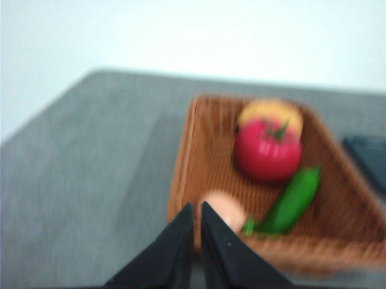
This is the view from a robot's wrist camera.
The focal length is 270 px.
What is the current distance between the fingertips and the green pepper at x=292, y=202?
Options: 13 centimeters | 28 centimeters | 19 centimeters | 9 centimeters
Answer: 19 centimeters
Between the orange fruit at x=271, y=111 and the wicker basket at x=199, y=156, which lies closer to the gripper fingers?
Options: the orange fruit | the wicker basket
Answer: the wicker basket
